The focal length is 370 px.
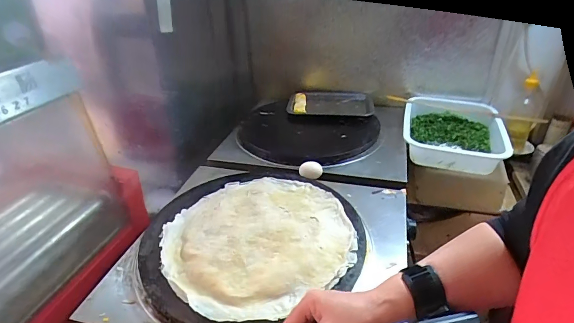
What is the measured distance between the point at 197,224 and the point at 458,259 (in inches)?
17.39

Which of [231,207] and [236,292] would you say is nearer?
[236,292]

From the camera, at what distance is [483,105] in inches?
42.82

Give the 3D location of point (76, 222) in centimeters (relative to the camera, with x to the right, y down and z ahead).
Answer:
(-37.1, 10.8, 65.0)

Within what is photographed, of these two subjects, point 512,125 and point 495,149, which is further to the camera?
point 512,125

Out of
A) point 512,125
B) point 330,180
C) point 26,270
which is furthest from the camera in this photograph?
point 512,125

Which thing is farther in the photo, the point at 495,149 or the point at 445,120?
the point at 445,120

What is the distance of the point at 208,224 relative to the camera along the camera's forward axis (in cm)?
67.0

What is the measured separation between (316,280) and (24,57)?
587mm

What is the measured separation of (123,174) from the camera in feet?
2.37

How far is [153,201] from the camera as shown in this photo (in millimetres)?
976

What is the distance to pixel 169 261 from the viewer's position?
59.9cm

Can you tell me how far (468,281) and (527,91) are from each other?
821mm

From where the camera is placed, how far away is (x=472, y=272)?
0.40 metres

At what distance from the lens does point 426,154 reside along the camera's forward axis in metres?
0.89

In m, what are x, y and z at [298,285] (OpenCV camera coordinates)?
(0.017, 0.185, 0.547)

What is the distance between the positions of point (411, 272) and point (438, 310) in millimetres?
46

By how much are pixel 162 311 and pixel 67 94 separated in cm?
37.4

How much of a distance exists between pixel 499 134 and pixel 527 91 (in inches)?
5.98

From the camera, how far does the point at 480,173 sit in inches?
35.69

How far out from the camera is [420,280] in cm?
40.8

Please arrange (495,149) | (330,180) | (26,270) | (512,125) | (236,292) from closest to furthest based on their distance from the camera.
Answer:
(236,292), (26,270), (330,180), (495,149), (512,125)

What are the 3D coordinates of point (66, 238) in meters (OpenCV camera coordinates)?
(-0.386, 0.135, 0.645)
